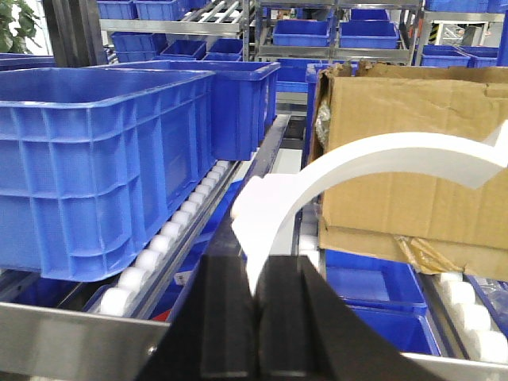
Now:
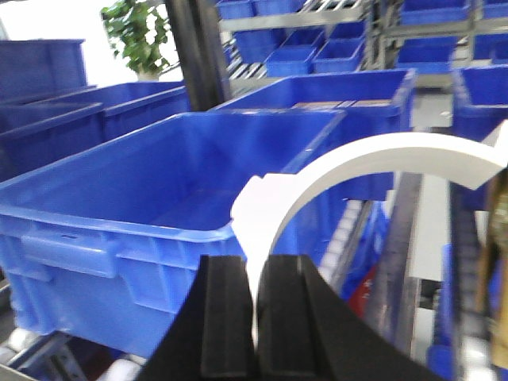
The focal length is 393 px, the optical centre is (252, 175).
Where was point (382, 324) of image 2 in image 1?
hidden
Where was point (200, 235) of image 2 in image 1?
[66, 106]
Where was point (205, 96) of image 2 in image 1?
[76, 64]
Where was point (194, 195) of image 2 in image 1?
hidden
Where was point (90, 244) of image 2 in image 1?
out of view
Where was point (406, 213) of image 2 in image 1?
[266, 162]
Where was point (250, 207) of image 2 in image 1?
moved
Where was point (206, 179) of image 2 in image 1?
hidden
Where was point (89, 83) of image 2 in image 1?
out of view
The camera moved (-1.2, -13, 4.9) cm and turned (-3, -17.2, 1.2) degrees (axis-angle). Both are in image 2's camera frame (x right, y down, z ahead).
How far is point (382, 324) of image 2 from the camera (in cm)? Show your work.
Same point in image 1: hidden, so can't triangulate
Depth ≈ 44.3 cm
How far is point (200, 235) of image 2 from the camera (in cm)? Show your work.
Same point in image 1: (66, 106)
Lens distortion: small
Corrected for the turn = (66, 106) rotated by (3, 17.2, -1.2) degrees = (193, 94)
Disparity in y = 94 − 235 = -141 px
Pixels from centre = 94 − 175 = -81 px
Depth = (focal length × move down − pixels from centre × move ahead) / disparity = (393 × (-13) − (-81) × 4.9) / (-141) = (-5109 − (-396.9)) / (-141) = -4712.1 / (-141) = 33.4 cm
